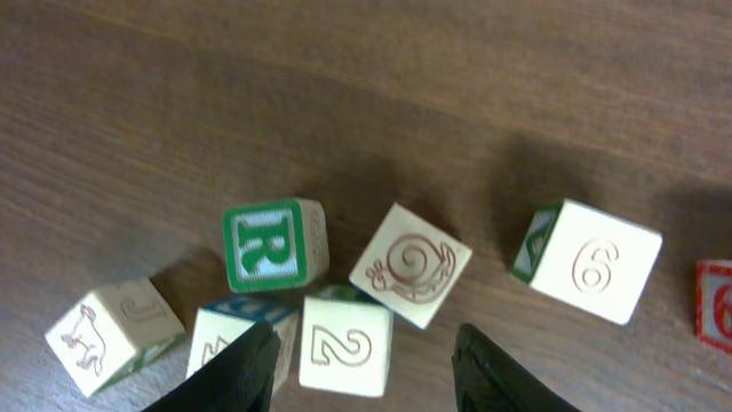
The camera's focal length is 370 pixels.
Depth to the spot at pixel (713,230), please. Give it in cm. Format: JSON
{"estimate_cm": 13.7}

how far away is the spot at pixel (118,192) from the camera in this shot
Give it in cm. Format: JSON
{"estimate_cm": 17.6}

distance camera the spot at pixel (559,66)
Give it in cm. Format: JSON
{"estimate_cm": 14.8}

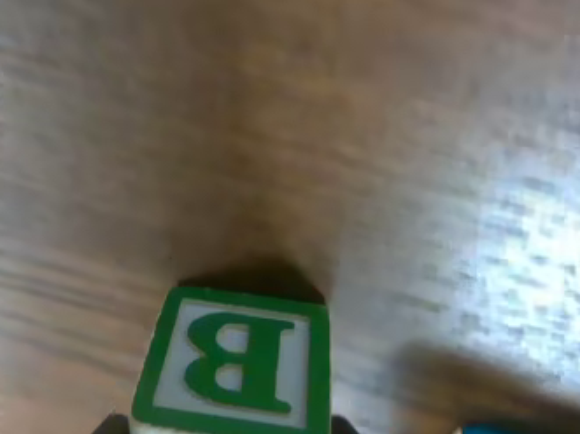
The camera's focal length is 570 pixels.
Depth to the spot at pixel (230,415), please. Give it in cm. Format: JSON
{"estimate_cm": 7.9}

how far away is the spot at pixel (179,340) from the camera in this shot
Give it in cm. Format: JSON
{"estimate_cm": 8.9}

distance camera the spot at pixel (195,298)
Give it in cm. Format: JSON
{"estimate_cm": 9.8}

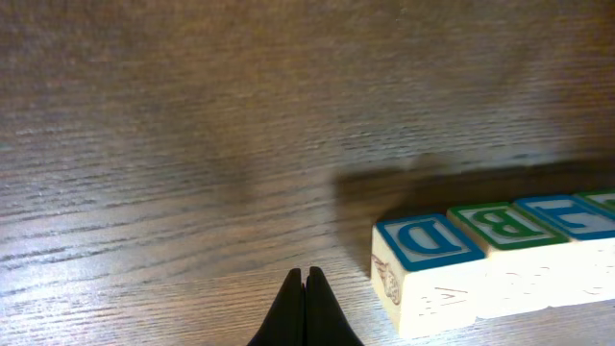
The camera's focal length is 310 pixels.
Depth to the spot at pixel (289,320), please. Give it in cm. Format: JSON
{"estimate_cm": 6.3}

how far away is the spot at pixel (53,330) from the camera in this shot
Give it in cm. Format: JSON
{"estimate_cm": 11.7}

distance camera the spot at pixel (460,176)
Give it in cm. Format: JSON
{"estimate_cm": 12.4}

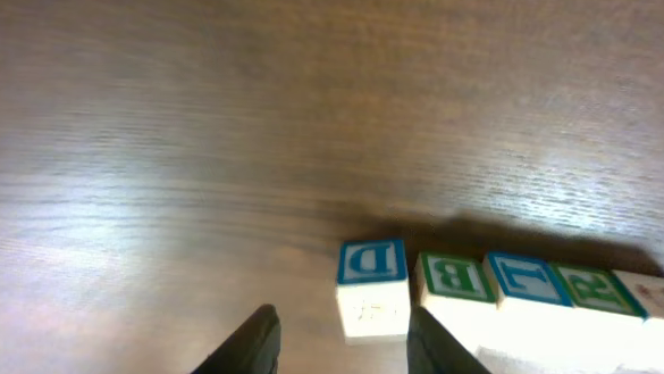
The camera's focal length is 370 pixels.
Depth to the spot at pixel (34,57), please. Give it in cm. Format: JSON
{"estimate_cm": 14.8}

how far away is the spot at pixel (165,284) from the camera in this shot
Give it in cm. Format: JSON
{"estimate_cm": 19.9}

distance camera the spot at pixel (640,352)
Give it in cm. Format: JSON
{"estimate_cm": 15.1}

